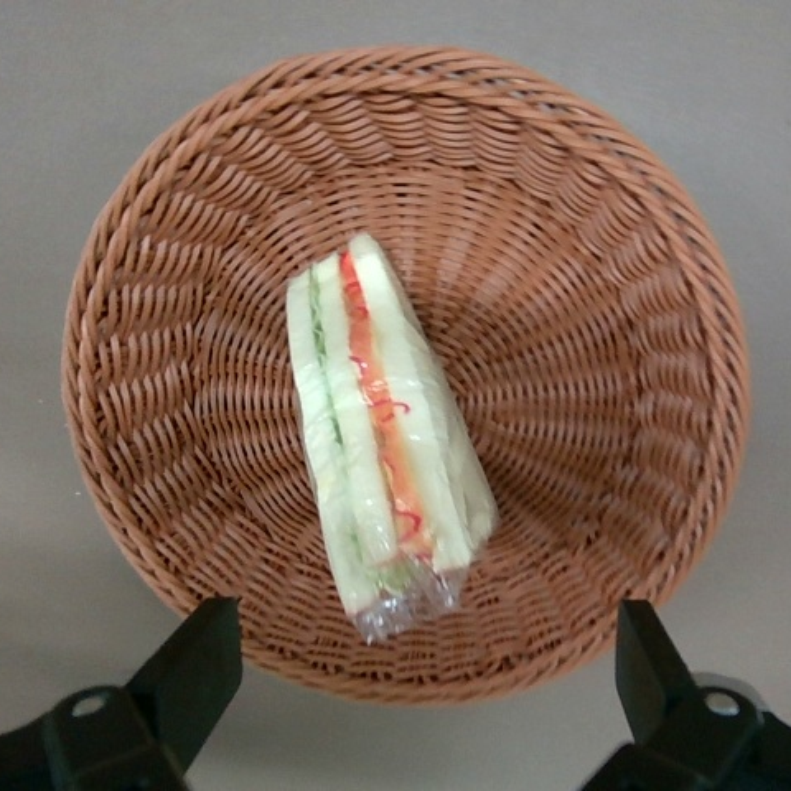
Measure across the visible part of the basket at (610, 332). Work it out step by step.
True span ≈ 28.5 cm
Opposite edges: (118, 189), (698, 558)
Apparent span = sqrt((698 - 118)^2 + (558 - 189)^2) = 687 px
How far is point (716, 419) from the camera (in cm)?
26.6
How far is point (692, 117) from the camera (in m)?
0.289
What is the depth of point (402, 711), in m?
0.381
